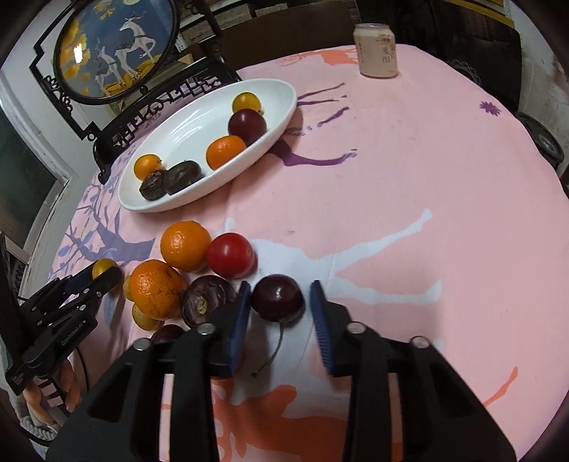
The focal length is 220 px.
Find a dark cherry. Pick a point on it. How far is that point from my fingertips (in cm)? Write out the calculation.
Where the fingertips would meet: pixel (283, 292), depth: about 12.9 cm
Dark cherry: pixel (277, 297), depth: about 11.1 cm
Ahead = object depth - fingertip depth = 11.1 - 12.9 = -1.8 cm
Right of the fingertips: about -0.3 cm
Down from the fingertips: about -0.2 cm
Total distance = sqrt(ahead^2 + right^2 + down^2) = sqrt((-1.8)^2 + (-0.3)^2 + (-0.2)^2) = 1.8 cm
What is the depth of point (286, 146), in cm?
21.0
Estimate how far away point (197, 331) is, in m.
0.07
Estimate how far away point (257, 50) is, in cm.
78.3
